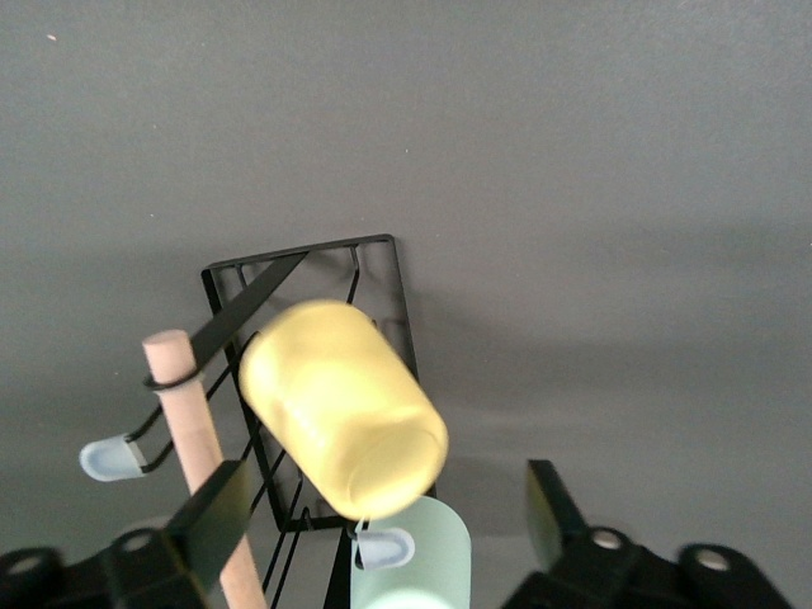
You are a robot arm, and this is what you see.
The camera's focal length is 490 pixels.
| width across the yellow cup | 0.062 meters |
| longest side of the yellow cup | 0.106 meters |
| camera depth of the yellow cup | 0.208 meters |
